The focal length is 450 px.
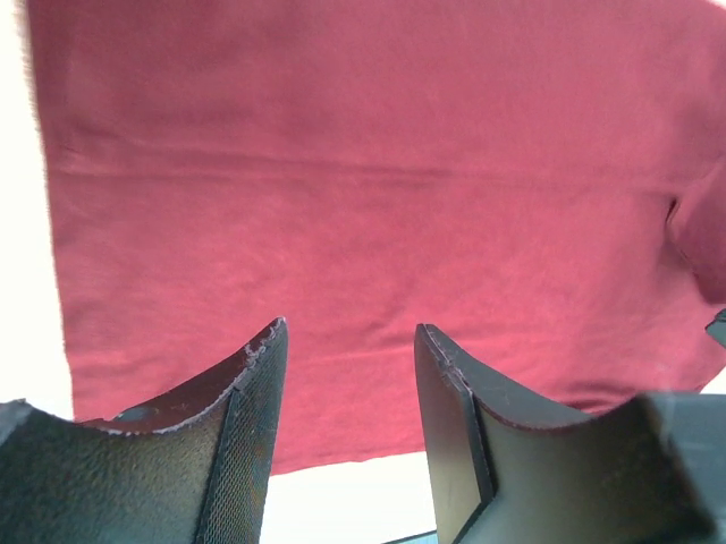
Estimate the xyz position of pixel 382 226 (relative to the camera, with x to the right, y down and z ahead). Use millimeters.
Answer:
(11, -27, 252)

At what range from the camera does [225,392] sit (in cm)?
8.6

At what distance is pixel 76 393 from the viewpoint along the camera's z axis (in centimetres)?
23.8

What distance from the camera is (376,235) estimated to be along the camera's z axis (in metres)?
0.254

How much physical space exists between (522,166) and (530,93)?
41 millimetres

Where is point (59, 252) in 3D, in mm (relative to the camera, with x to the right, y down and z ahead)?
(-139, -10, 201)

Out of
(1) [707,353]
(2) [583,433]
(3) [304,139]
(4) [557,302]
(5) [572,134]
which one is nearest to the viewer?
(2) [583,433]

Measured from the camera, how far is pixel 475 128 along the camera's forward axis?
0.789 ft

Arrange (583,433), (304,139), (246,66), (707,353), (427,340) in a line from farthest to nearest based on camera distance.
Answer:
(707,353) > (304,139) > (246,66) > (427,340) > (583,433)

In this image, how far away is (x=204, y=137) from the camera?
0.198m

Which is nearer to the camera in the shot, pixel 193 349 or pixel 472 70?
pixel 472 70

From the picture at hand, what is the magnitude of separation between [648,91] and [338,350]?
0.248 metres

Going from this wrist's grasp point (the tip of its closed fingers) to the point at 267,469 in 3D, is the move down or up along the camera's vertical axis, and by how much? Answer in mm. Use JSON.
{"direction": "down", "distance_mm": 32}

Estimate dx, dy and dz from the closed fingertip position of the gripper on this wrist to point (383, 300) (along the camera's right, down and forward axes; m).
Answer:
(0.016, -0.002, 0.130)

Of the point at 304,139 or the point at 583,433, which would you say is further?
the point at 304,139

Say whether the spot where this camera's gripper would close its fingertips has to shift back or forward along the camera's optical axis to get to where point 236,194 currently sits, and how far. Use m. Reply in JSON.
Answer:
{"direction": "forward", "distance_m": 0.066}

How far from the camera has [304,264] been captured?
247 mm

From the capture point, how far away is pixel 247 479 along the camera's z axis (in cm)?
9.2

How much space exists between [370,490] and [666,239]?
12.36 inches

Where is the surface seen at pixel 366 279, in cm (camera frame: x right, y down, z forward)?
(0.2, 0.3, 26.6)

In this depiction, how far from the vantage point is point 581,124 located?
0.262 metres

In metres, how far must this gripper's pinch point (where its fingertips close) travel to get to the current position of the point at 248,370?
0.055

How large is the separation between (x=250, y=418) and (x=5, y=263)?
175 mm

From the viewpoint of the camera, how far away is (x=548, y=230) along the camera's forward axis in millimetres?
297

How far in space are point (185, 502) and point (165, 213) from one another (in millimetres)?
174

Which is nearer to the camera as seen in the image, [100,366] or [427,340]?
[427,340]

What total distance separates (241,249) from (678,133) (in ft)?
0.953
